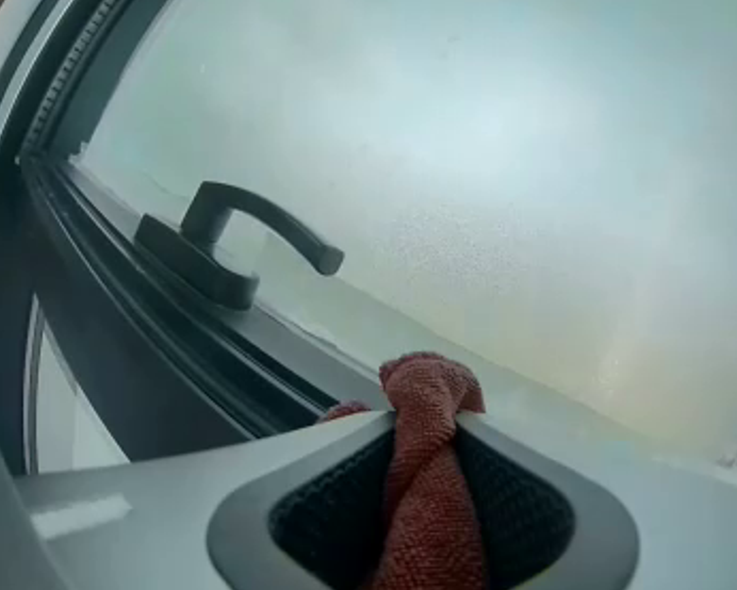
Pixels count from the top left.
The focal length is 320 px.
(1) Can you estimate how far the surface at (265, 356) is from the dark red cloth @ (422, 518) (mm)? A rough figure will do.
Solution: 97 mm
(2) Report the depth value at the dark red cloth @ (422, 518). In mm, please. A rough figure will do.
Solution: 85 mm
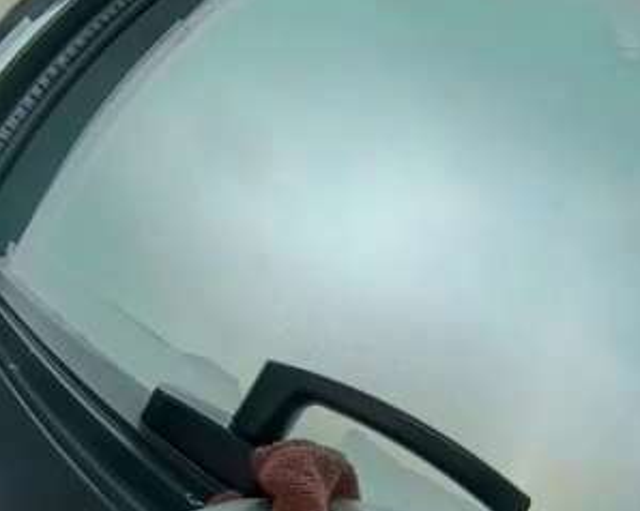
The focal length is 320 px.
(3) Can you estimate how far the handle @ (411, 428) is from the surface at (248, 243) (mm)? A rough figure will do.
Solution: 154 mm
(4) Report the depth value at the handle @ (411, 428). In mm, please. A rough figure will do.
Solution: 107 mm
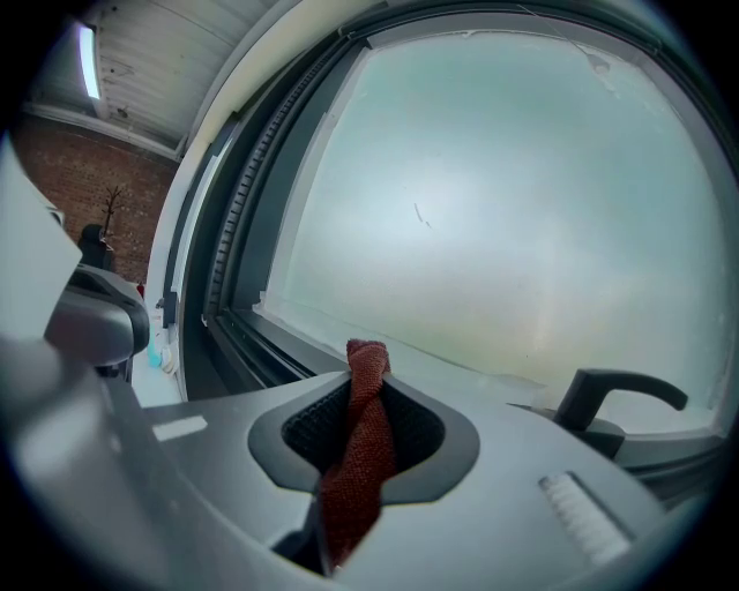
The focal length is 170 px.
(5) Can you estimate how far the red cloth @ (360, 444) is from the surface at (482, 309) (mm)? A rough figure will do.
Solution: 126 mm
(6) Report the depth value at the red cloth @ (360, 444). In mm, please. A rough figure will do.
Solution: 75 mm
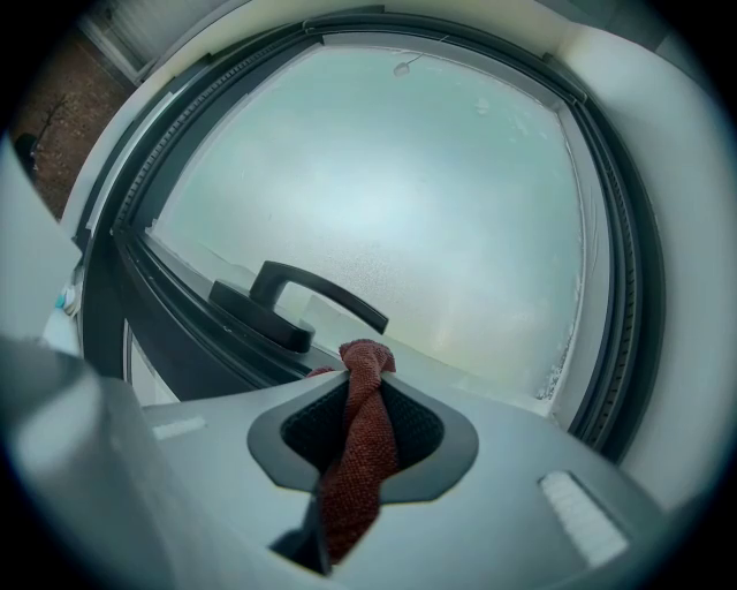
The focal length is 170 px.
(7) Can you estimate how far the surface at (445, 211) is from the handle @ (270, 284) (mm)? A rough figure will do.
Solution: 196 mm
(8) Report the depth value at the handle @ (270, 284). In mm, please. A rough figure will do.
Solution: 143 mm
